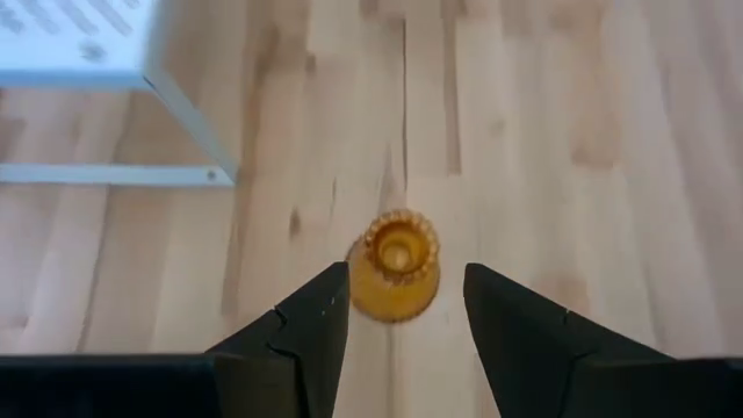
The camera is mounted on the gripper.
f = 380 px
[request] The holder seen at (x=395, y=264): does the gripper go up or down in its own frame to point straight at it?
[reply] Down.
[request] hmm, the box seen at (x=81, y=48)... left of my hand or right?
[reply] Left.
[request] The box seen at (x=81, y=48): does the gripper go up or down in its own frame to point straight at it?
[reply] Up.
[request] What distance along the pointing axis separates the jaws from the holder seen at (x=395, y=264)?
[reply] Approximately 73 millimetres.
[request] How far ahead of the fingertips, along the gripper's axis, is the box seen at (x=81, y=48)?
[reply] Approximately 87 millimetres.
